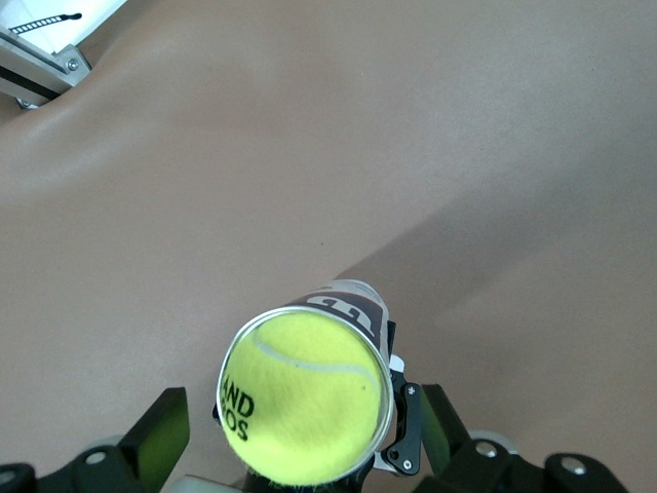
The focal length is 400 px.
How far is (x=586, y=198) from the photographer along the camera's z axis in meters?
0.35

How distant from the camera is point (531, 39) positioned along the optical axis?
14.00 inches

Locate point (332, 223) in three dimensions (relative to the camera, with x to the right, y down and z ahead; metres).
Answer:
(0.001, -0.023, 0.373)

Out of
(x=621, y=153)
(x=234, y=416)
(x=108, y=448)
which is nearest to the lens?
(x=108, y=448)

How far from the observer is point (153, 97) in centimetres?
38.4

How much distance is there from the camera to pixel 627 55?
0.35 meters

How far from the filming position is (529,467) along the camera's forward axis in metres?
0.10

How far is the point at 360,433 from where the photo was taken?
6.01 inches

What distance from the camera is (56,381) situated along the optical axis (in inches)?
15.66

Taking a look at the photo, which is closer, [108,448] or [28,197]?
[108,448]

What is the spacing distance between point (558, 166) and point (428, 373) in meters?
0.22

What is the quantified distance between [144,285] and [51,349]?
11.9 cm

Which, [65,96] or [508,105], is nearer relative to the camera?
[508,105]

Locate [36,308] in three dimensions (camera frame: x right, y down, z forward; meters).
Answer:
(-0.297, 0.061, 0.397)

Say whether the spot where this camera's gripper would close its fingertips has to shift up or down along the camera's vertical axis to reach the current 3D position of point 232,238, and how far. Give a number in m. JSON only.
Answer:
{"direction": "up", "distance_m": 0.069}

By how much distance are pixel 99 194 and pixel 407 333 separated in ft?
1.08

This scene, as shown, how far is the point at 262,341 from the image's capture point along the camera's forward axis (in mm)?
162

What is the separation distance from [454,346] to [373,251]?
0.12m

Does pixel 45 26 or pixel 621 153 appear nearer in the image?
pixel 621 153

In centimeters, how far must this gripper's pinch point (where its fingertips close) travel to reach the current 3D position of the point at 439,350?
23.4

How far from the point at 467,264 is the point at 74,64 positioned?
42.4 cm

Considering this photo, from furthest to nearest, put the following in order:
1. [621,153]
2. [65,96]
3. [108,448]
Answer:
[65,96] → [621,153] → [108,448]

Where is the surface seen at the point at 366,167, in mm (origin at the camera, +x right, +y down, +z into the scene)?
(34, -74, 369)

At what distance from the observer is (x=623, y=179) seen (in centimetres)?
35.0

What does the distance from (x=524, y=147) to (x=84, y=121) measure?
0.42 m

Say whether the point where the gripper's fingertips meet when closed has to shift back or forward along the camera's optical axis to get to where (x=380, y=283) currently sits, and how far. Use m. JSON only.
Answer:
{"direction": "forward", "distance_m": 0.206}

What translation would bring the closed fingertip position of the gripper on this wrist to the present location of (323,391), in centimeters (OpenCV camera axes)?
(0.8, -0.4, -1.0)
